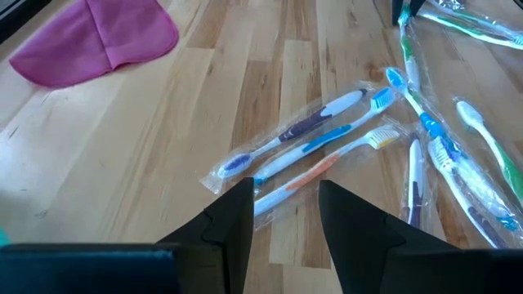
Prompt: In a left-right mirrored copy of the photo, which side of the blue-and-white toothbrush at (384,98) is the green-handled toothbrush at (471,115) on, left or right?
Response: left

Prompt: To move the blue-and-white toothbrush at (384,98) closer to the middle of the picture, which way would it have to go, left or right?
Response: left

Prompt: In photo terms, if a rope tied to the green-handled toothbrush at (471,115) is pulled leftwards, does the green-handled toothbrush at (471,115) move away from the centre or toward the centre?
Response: toward the centre

